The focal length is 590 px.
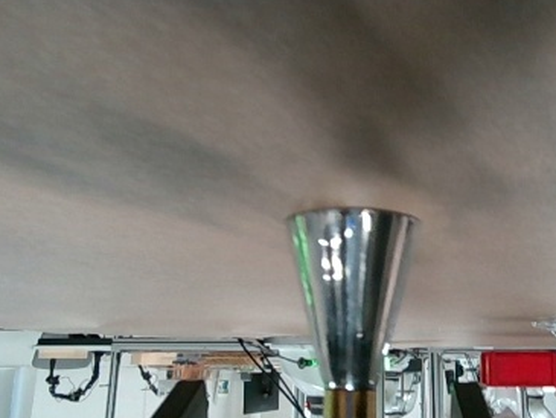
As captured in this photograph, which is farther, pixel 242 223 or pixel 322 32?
pixel 242 223

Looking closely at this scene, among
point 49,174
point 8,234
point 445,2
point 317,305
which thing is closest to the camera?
point 445,2

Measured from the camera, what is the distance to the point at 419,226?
171mm

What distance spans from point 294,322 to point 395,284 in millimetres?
505

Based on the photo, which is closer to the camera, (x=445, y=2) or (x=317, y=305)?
(x=445, y=2)

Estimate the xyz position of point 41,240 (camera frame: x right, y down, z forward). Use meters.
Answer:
(-0.081, 0.011, 0.219)

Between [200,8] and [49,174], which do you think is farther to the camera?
[49,174]

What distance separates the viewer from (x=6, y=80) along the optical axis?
92 millimetres

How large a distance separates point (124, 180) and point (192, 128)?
0.04m

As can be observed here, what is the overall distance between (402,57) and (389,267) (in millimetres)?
89

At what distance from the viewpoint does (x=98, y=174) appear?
138mm

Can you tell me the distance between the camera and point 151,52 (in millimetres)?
81

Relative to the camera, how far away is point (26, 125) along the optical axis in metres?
0.11

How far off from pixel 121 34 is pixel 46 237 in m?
0.15

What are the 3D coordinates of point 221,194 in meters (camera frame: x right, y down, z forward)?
(-0.013, -0.004, 0.149)

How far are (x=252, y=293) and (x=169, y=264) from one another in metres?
0.12

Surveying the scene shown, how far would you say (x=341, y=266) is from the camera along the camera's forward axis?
6.15 inches

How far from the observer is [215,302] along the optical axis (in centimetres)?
44.1

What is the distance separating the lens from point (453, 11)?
67mm

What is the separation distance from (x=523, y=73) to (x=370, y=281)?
87 mm

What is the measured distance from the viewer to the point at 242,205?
0.519 ft

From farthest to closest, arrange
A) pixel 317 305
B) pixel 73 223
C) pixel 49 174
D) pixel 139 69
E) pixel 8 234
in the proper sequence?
pixel 8 234 → pixel 73 223 → pixel 317 305 → pixel 49 174 → pixel 139 69

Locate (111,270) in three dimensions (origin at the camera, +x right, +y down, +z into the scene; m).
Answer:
(-0.076, 0.029, 0.288)
